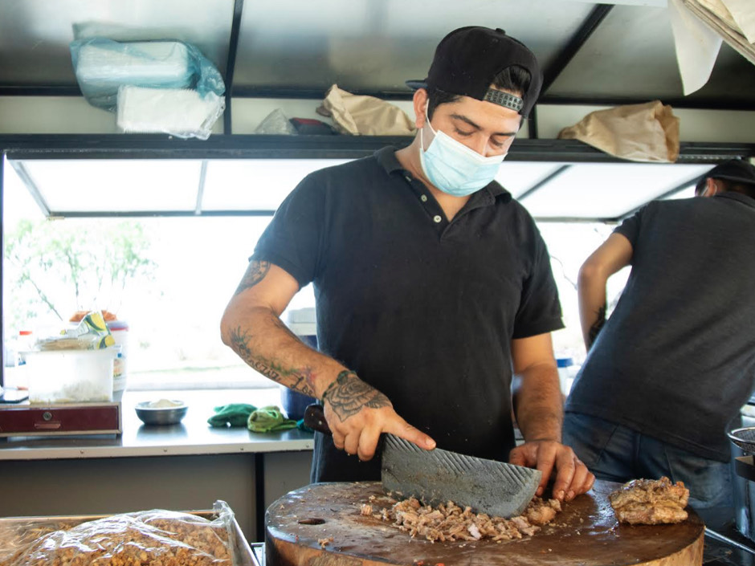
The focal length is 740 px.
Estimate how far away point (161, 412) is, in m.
3.482
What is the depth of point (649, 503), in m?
1.378
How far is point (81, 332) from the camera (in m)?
3.213
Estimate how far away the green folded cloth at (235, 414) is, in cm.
348.2
